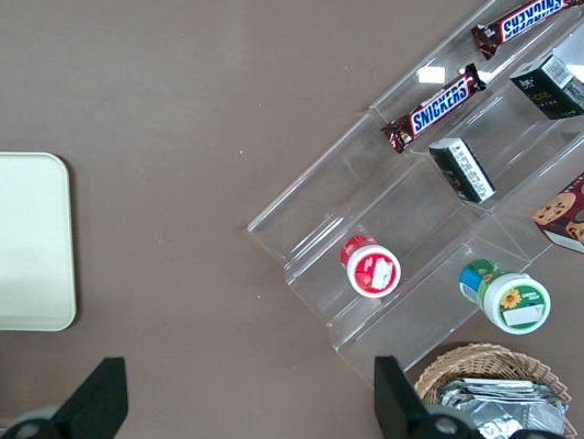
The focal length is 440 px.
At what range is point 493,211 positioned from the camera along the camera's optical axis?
514 millimetres

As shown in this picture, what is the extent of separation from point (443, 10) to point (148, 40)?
387mm

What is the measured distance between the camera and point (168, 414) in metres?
0.659

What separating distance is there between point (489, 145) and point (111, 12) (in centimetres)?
53.0

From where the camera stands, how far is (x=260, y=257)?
618 mm

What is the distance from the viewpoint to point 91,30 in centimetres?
56.8

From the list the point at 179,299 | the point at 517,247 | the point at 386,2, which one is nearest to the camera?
the point at 517,247

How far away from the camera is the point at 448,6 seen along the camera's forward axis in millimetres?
566

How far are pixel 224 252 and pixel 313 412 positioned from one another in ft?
0.901

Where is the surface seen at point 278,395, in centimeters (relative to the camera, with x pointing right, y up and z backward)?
(-2.0, -26.1, -65.2)

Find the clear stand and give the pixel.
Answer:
[450, 204]

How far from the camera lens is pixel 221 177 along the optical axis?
60.0 cm

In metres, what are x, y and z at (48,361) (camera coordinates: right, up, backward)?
(-0.361, -0.211, -0.645)

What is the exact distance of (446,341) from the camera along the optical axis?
644mm

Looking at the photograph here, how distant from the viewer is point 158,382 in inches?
25.64

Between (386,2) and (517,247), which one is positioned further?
(386,2)

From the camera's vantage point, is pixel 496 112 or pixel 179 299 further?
pixel 179 299

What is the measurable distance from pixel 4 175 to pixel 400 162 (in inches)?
21.53
